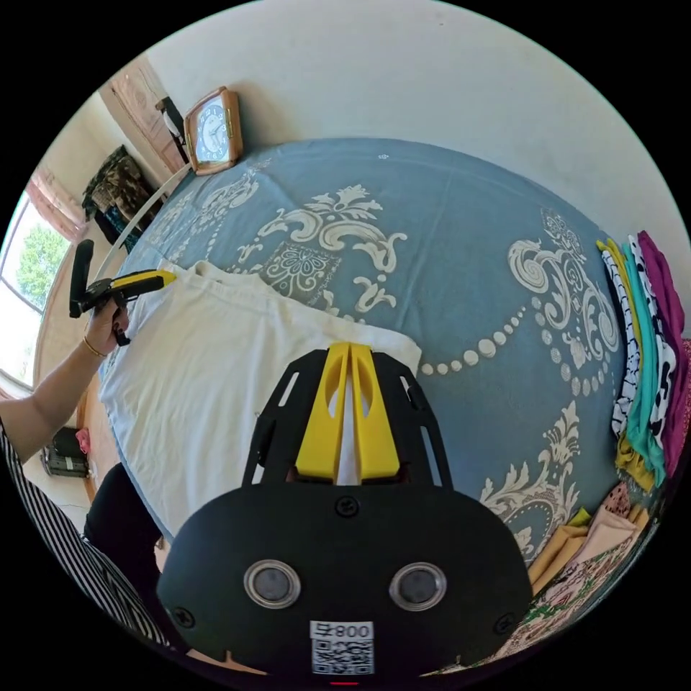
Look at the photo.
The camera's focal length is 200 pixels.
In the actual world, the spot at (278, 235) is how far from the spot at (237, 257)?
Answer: 92 mm
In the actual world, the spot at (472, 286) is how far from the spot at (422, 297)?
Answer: 74 mm
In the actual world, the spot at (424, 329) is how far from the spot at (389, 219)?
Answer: 200 mm
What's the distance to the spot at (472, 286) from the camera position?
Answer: 228 mm
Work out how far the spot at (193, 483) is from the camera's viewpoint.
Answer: 214 mm
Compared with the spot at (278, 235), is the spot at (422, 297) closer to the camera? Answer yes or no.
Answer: Yes
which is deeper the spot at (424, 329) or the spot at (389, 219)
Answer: The spot at (389, 219)
